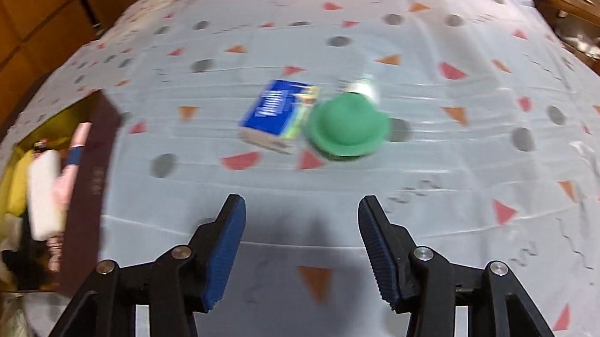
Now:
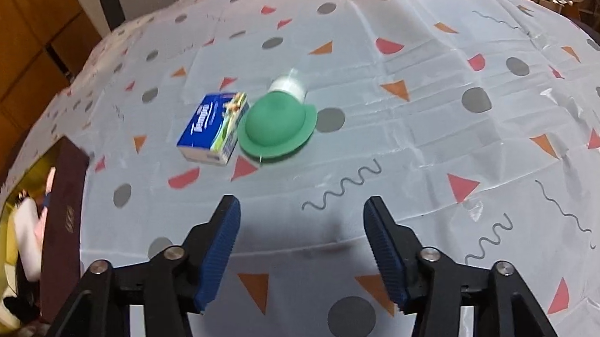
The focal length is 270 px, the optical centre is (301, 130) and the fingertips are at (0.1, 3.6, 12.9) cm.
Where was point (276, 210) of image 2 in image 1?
[341, 207]
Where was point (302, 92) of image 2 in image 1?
[379, 99]
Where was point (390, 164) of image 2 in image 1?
[447, 182]
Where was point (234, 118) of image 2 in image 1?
[308, 110]
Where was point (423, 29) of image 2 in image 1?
[483, 63]
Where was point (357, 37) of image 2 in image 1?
[423, 56]
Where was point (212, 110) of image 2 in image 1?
[283, 97]
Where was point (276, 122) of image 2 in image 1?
[355, 123]
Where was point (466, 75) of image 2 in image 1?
[514, 114]
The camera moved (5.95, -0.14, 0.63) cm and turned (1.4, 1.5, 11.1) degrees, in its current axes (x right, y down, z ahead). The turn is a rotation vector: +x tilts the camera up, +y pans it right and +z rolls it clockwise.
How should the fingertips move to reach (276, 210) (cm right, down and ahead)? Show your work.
Same point in image 1: (341, 207)
Lens distortion: small
Corrected for the turn = (341, 207) rotated by (-1.4, -1.5, -11.1) degrees = (349, 205)
Disparity in x = 349 - 276 = 73 px
Pixels from centre = 349 - 301 = 48 px
Depth = (focal length * move right - pixels from centre * move ahead) / disparity = (270 * 5.95 - 48 * 0.63) / 73 = (1606.5 - 30.24) / 73 = 1576.26 / 73 = 21.6 cm
Right of the camera ~ -2.0 cm
Down from the camera ~ 6.7 cm
From the fingertips = (right, down, depth) - fingertips = (-2.0, 6.7, 21.6) - (0.1, 3.6, 12.9) = (-2.1, 3.1, 8.7) cm
Between the fingers? no
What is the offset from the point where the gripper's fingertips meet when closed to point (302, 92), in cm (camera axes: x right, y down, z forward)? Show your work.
Same point in image 1: (379, 99)
Lens distortion: small
Corrected for the turn = (379, 99) rotated by (-1.4, -1.5, -11.1) degrees = (365, 92)
Disparity in x = 365 - 302 = 63 px
Pixels from centre = 365 - 301 = 64 px
Depth = (focal length * move right - pixels from centre * move ahead) / disparity = (270 * 5.95 - 64 * 0.63) / 63 = (1606.5 - 40.32) / 63 = 1566.18 / 63 = 24.9 cm
Right of the camera = (x - centre x) * depth / focal length = (302 - 301) * 24.9 / 270 = 0.1 cm
Down from the camera = (y - centre y) * depth / focal length = (92 - 130) * 24.9 / 270 = -3.5 cm
From the fingertips = (right, down, depth) - fingertips = (0.1, -3.5, 24.9) - (0.1, 3.6, 12.9) = (0.0, -7.1, 12.0) cm
Between the fingers? no
